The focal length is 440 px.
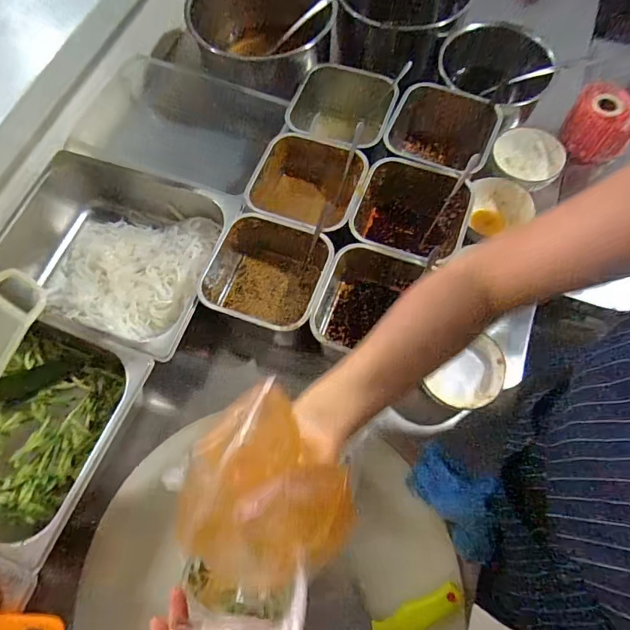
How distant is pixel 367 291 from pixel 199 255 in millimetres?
265

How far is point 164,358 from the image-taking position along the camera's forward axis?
576 millimetres

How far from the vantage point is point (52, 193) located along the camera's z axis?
71.0 centimetres

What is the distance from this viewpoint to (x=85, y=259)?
0.671 m

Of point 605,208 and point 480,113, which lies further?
point 480,113

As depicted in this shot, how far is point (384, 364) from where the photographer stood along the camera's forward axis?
411 millimetres

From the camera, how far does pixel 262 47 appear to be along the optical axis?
0.894 metres

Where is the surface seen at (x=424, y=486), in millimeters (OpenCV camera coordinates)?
(144, 226, 582)

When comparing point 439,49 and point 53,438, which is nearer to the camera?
point 53,438

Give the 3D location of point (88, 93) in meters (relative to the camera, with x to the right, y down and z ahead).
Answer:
(-0.422, -0.413, 0.823)

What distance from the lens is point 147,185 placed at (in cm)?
68.3

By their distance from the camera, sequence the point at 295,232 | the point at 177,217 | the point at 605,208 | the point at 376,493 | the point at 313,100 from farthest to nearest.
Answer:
1. the point at 313,100
2. the point at 177,217
3. the point at 295,232
4. the point at 376,493
5. the point at 605,208

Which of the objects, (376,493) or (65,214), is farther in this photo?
(65,214)

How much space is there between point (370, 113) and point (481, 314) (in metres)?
0.601

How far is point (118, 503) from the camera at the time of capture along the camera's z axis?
59.0 cm

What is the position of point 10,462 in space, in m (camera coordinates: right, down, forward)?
(-0.417, 0.202, 0.606)

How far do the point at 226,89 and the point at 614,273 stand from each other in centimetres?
68.4

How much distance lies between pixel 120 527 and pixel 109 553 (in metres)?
0.033

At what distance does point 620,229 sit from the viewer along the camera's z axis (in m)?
0.345

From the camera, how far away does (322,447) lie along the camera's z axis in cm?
37.9

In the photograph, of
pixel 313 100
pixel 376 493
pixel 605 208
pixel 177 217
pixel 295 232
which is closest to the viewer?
pixel 605 208

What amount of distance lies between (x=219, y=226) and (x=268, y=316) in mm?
165

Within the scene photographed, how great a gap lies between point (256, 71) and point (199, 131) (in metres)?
0.186
